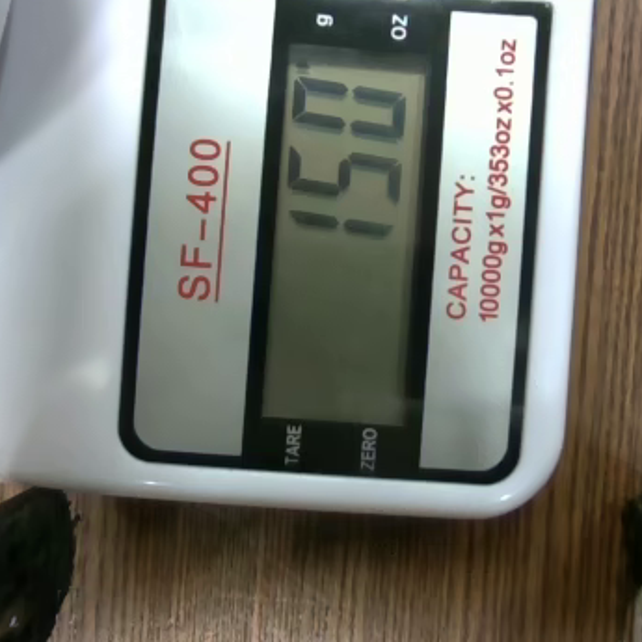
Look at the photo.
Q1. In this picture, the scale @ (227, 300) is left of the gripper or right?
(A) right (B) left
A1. B

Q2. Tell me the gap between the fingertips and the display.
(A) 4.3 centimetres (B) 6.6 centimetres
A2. A

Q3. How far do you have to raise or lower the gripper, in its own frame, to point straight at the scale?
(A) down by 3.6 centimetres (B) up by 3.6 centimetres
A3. B

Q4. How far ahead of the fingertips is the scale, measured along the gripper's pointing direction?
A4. 0.5 centimetres

